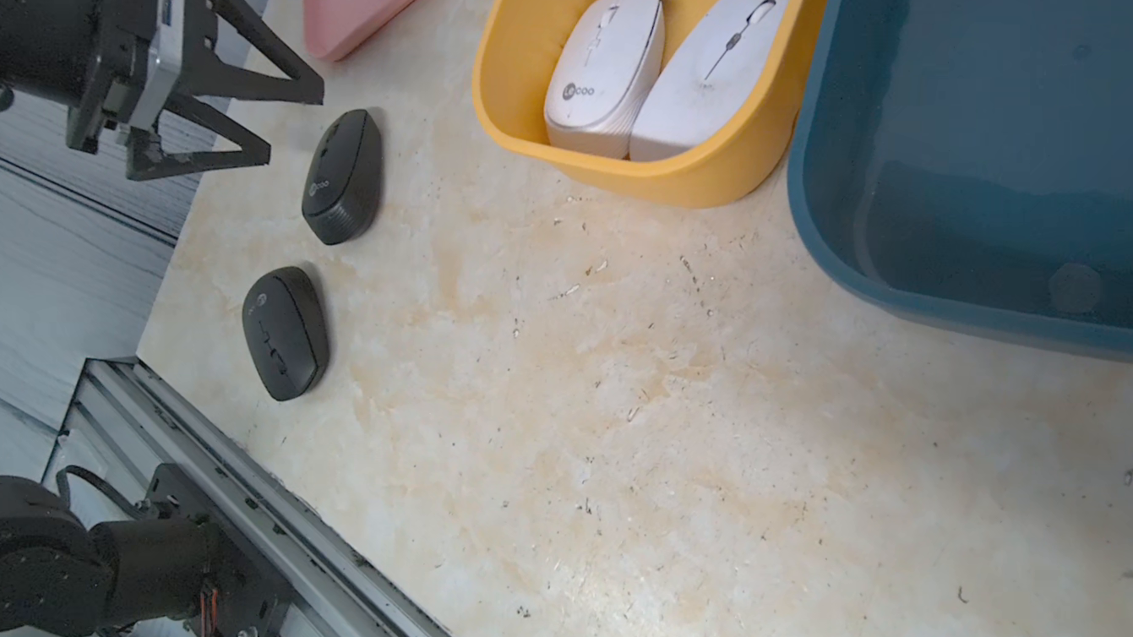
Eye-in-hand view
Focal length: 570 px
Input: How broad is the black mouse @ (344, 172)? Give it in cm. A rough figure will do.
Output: 5
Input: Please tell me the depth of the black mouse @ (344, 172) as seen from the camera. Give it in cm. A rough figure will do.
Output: 38
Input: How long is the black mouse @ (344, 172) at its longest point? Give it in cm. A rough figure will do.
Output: 9
